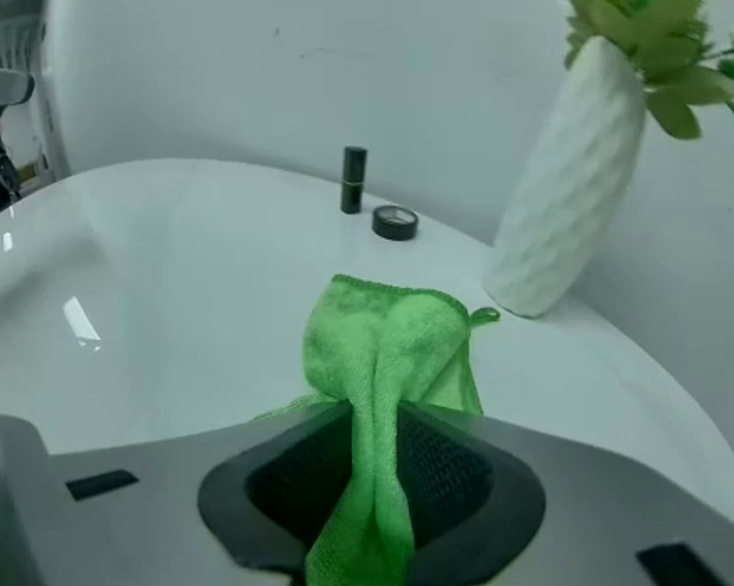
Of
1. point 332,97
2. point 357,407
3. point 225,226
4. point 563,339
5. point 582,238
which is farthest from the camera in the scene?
point 332,97

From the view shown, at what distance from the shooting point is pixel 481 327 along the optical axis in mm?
181

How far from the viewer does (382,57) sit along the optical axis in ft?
0.780

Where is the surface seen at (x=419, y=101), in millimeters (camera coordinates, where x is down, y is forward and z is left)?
(-229, 252, -61)

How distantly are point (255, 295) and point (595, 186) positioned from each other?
0.776 feet

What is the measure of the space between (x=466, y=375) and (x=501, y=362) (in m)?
0.047

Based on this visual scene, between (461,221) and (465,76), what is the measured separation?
0.584 ft

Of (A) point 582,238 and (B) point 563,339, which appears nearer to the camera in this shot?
(A) point 582,238

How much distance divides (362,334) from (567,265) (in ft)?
0.483

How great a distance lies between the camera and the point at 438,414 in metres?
0.094

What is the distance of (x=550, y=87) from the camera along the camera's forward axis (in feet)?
0.594

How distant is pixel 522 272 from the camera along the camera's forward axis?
16.9 cm

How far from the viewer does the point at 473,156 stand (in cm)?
26.2

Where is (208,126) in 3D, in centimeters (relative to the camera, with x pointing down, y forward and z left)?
(-33.5, 41.1, 32.6)

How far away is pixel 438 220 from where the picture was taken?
327 millimetres

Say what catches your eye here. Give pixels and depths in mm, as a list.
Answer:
- cloth (376, 364): 119 mm

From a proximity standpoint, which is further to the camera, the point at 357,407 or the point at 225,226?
the point at 225,226

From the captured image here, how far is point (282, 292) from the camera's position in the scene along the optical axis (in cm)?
18.5
